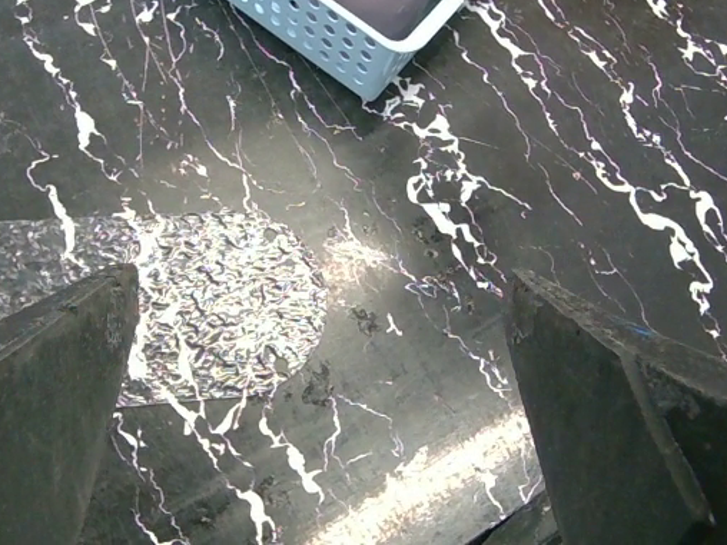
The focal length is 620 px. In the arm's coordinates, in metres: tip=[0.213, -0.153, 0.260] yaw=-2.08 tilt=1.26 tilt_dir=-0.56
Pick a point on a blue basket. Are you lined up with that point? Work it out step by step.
Blue basket: pixel (349, 50)
Going straight down, the gripper lands at: (264, 386)
Offset right in the picture ≈ 0.046 m
Offset up in the picture ≈ 0.208 m
Picture right, in the arm's axes = (cos(yaw), sin(yaw)) = (cos(-2.08), sin(-2.08)) = (-0.487, -0.873)
Picture up, in the arm's axes = (-sin(yaw), cos(yaw)) = (0.873, -0.487)
Move = offset right × picture right + offset up × picture up = 0.046 × (-0.487, -0.873) + 0.208 × (0.873, -0.487) = (0.159, -0.141) m
Goal = tip + move = (0.213, -0.153) + (0.159, -0.141) = (0.372, -0.294) m
Length of the move = √(0.159² + (-0.141)²) = 0.213 m
Lined up (within 0.02 m)? 0.213 ≥ 0.02, so no
